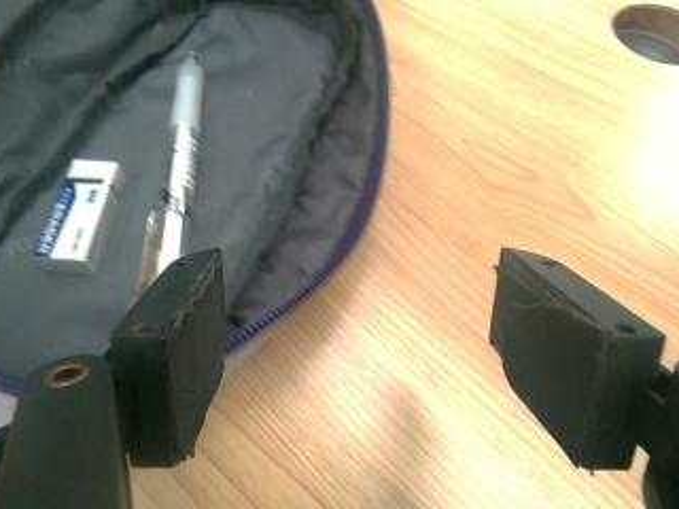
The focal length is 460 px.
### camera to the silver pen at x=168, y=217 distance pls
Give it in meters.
0.165 m.

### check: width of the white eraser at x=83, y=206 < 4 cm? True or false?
True.

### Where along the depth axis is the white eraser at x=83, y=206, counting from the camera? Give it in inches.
6.5 in.

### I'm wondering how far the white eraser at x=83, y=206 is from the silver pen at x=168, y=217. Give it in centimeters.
3.1 cm.

